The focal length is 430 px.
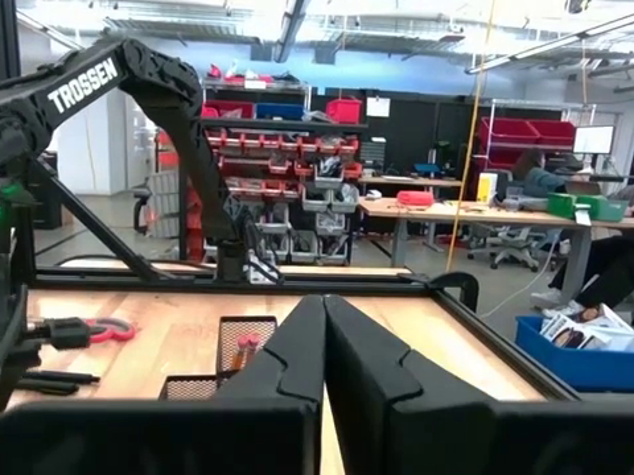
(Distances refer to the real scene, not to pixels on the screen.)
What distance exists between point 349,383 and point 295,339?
0.012m

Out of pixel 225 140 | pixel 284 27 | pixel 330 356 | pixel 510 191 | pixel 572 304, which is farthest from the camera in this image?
pixel 284 27

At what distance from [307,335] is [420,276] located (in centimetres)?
77.7

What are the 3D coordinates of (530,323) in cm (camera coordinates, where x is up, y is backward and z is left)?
(-46.6, -240.0, -113.7)

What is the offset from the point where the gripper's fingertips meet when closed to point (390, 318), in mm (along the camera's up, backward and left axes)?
(-107, -565, -111)

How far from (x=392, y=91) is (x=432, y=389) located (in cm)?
511.0

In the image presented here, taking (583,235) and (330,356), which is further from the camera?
(583,235)

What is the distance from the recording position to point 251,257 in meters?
0.776

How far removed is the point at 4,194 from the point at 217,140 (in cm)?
195.7

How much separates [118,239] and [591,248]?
286.9 centimetres

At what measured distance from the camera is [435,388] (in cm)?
6.2

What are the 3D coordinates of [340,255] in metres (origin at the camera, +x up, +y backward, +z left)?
(-0.099, -2.401, -0.120)

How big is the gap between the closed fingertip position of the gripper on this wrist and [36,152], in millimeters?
363

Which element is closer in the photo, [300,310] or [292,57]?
[300,310]

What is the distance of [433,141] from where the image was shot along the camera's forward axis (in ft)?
15.603

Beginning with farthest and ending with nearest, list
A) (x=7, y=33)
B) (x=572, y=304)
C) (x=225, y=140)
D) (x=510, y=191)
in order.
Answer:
(x=510, y=191) > (x=572, y=304) > (x=225, y=140) > (x=7, y=33)

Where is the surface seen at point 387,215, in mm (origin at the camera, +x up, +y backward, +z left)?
(115, -2301, -364)

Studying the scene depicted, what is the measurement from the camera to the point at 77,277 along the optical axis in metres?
0.705

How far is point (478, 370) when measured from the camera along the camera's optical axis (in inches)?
21.37

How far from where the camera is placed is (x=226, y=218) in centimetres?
68.7

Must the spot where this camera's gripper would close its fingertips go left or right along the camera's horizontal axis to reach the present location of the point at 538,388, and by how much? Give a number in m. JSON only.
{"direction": "right", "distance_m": 0.250}

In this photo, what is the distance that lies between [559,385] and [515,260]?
3898 mm

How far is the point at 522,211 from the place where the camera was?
2.584 meters

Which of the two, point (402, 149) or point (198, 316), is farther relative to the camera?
point (402, 149)

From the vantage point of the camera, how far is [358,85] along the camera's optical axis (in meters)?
4.936

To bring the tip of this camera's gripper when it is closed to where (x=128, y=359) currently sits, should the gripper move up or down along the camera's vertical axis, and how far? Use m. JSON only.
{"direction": "down", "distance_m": 0.127}

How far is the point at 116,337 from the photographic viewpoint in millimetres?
532
